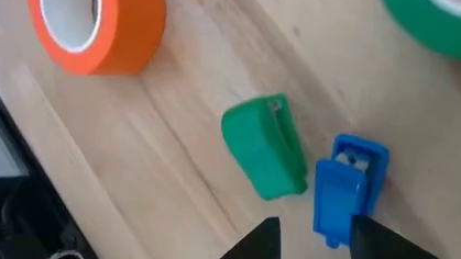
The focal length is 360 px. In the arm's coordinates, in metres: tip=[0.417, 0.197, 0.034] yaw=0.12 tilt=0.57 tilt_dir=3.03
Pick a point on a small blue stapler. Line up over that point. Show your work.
Small blue stapler: pixel (347, 178)
Where the gripper would land: (331, 216)
Offset right in the image ~ 0.006 m
Offset up in the image ~ 0.014 m
Image right, in the arm's axes = (cos(yaw), sin(yaw)) = (cos(0.12), sin(0.12)) = (0.993, 0.120)
Image up, in the arm's axes = (-sin(yaw), cos(yaw)) = (-0.120, 0.993)
Move = offset right * image right + offset up * image up = 0.006 * (0.993, 0.120) + 0.014 * (-0.120, 0.993) = (0.004, 0.015) m
Goal = tip + move = (0.417, 0.197) + (0.004, 0.015) = (0.421, 0.212) m
Length of the move = sqrt(0.004**2 + 0.015**2) = 0.016 m
Lined up to begin with (within 0.02 m)? 0.016 < 0.02, so yes
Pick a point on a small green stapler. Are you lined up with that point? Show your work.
Small green stapler: pixel (265, 161)
Where the gripper would land: (331, 216)
Offset right in the image ~ -0.026 m
Offset up in the image ~ 0.016 m
Image right, in the arm's axes = (cos(yaw), sin(yaw)) = (cos(0.12), sin(0.12)) = (0.993, 0.120)
Image up, in the arm's axes = (-sin(yaw), cos(yaw)) = (-0.120, 0.993)
Move = offset right * image right + offset up * image up = -0.026 * (0.993, 0.120) + 0.016 * (-0.120, 0.993) = (-0.028, 0.013) m
Goal = tip + move = (0.417, 0.197) + (-0.028, 0.013) = (0.389, 0.210) m
Length of the move = sqrt((-0.028)**2 + 0.013**2) = 0.031 m
Lined up (within 0.02 m)? 0.031 >= 0.02, so no
